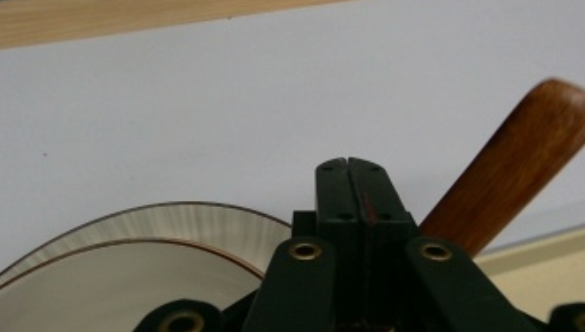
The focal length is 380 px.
**Question:** Is the handle located at (518, 161) nearer than 18 cm to the camera or not? Reply YES or NO.
**Answer:** YES

**Question:** Can you measure the surface at (504, 163) to the handle located at (518, 161)? I need it in cm.
**Answer:** 0.3 cm

**Question:** how far is it the surface at (384, 262) to the surface at (497, 181)
I need it in cm.
**Answer:** 2.9 cm

